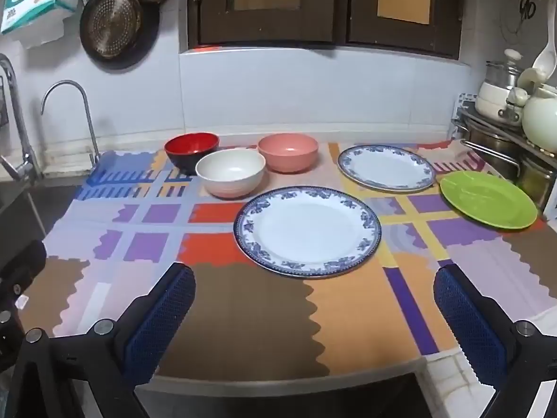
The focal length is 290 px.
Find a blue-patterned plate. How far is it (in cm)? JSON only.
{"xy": [305, 232], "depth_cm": 43.5}
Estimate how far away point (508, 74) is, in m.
0.563
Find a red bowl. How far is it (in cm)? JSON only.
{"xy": [182, 144], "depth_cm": 60.5}
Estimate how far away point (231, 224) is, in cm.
44.4
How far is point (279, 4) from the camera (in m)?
0.615
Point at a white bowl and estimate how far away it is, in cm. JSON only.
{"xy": [229, 167], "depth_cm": 55.9}
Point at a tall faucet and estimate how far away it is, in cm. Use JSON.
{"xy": [95, 157], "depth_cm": 56.0}
